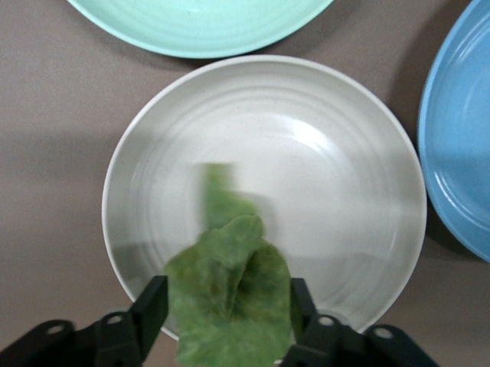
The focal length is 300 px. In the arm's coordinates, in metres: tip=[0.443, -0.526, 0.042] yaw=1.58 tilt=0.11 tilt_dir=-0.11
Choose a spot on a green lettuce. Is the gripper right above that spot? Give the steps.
Green lettuce: at (230, 306)
Going straight down, the gripper lands at: (228, 298)
Gap right in the image ~ 0.002 m
Gap up in the image ~ 0.003 m
Image right, in the arm's axes = (cos(yaw), sin(yaw)) = (cos(1.58), sin(1.58)) = (-0.009, 1.000)
Image up, in the arm's axes = (-sin(yaw), cos(yaw)) = (-1.000, -0.009)
Move = gap right * image right + gap up * image up = 0.002 * (-0.009, 1.000) + 0.003 * (-1.000, -0.009) = (-0.003, 0.002) m
Target = tip + move = (0.443, -0.526) + (-0.003, 0.002) = (0.440, -0.524) m
Length of the move = sqrt((-0.003)**2 + 0.002**2) = 0.004 m
Lined up (within 0.02 m)? 0.004 < 0.02, so yes
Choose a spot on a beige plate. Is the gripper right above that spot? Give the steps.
Beige plate: at (329, 192)
Going straight down, the gripper lands at: (228, 298)
Gap right in the image ~ 0.064 m
Gap up in the image ~ 0.050 m
Image right, in the arm's axes = (cos(yaw), sin(yaw)) = (cos(1.58), sin(1.58)) = (-0.009, 1.000)
Image up, in the arm's axes = (-sin(yaw), cos(yaw)) = (-1.000, -0.009)
Move = gap right * image right + gap up * image up = 0.064 * (-0.009, 1.000) + 0.050 * (-1.000, -0.009) = (-0.051, 0.064) m
Target = tip + move = (0.443, -0.526) + (-0.051, 0.064) = (0.392, -0.462) m
Length of the move = sqrt((-0.051)**2 + 0.064**2) = 0.082 m
Lined up (within 0.02 m)? 0.082 >= 0.02, so no
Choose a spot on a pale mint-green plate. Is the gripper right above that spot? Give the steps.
Pale mint-green plate: at (200, 23)
Going straight down, the gripper lands at: (228, 298)
Gap right in the image ~ -0.015 m
Gap up in the image ~ 0.152 m
Image right, in the arm's axes = (cos(yaw), sin(yaw)) = (cos(1.58), sin(1.58)) = (-0.009, 1.000)
Image up, in the arm's axes = (-sin(yaw), cos(yaw)) = (-1.000, -0.009)
Move = gap right * image right + gap up * image up = -0.015 * (-0.009, 1.000) + 0.152 * (-1.000, -0.009) = (-0.152, -0.016) m
Target = tip + move = (0.443, -0.526) + (-0.152, -0.016) = (0.291, -0.542) m
Length of the move = sqrt((-0.152)**2 + (-0.016)**2) = 0.153 m
Lined up (within 0.02 m)? 0.153 >= 0.02, so no
